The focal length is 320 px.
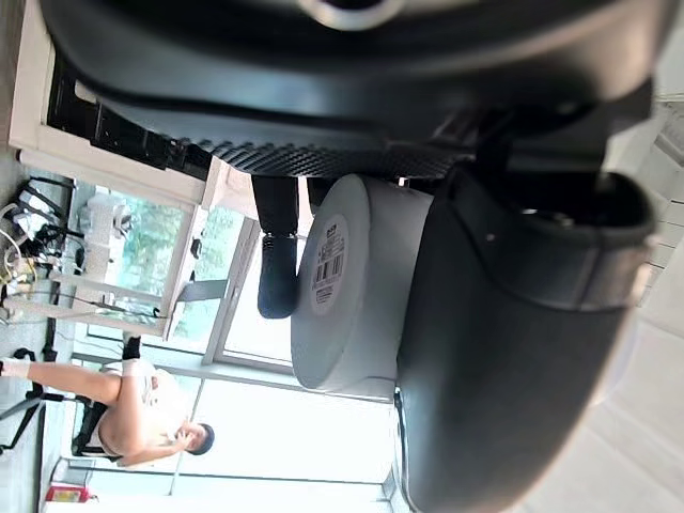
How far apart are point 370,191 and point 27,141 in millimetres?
1795

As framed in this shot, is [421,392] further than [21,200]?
No

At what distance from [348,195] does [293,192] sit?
43 mm

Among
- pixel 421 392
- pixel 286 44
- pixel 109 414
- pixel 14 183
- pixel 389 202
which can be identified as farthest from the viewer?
pixel 109 414

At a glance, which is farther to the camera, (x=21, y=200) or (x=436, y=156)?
(x=21, y=200)

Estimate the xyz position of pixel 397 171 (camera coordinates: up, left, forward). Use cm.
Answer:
(3.1, -1.2, 9.7)

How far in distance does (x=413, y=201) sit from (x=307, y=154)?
30 mm

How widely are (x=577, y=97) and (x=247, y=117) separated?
0.048m

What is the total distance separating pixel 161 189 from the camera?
1.414 meters

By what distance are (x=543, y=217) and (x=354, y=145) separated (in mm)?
33

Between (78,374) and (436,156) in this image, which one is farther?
(78,374)

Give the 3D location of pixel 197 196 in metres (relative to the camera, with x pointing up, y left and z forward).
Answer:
(0.351, 0.735, 1.457)

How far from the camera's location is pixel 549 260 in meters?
0.041

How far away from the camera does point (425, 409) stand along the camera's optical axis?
0.060 meters

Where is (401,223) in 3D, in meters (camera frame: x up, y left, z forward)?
(0.012, -0.011, 0.079)

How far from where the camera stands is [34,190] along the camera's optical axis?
4.453ft

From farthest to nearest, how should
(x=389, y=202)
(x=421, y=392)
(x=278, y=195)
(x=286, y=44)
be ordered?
(x=278, y=195)
(x=389, y=202)
(x=421, y=392)
(x=286, y=44)

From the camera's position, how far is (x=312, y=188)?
0.127 metres

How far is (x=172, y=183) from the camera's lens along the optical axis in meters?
1.417

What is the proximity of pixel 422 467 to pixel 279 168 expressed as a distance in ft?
0.282

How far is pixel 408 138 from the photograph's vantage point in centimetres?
5.3

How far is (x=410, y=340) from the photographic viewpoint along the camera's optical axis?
2.61 inches

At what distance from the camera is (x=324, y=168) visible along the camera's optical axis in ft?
0.313
